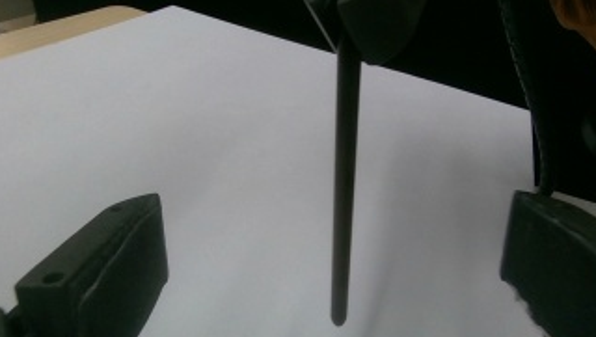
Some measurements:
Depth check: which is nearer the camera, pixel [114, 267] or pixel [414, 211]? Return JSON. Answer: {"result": "pixel [114, 267]"}
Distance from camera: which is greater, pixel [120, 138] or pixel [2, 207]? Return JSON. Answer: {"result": "pixel [120, 138]"}
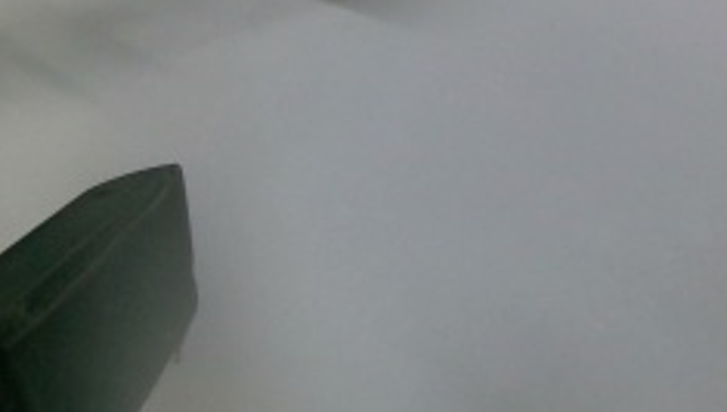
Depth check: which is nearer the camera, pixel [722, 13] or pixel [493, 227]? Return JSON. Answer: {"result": "pixel [493, 227]"}
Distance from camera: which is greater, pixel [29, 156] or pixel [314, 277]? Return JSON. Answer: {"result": "pixel [29, 156]"}
